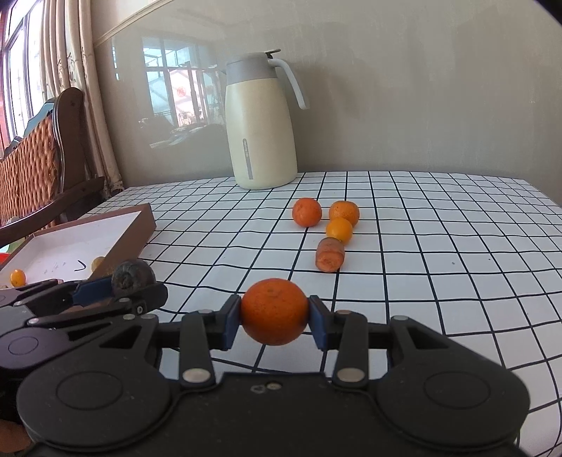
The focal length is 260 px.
At what distance from the camera does pixel (203, 112) appear?
[A] 115.3cm [B] 59.4cm
[B] 59.4cm
Any idea how far pixel (57, 188) is from pixel (238, 42)?
[A] 119.9cm [B] 67.4cm [C] 213.4cm
[B] 67.4cm
Find the distance between pixel (57, 188) and the camera.
[A] 33.4cm [B] 59.3cm [C] 187.0cm [D] 105.3cm
[B] 59.3cm
Depth reading at pixel (238, 42)?
[A] 105.3cm [B] 48.2cm
[B] 48.2cm
depth from camera for pixel (246, 251)
[A] 31.4cm [B] 17.8cm [C] 55.3cm [D] 10.1cm
[A] 31.4cm
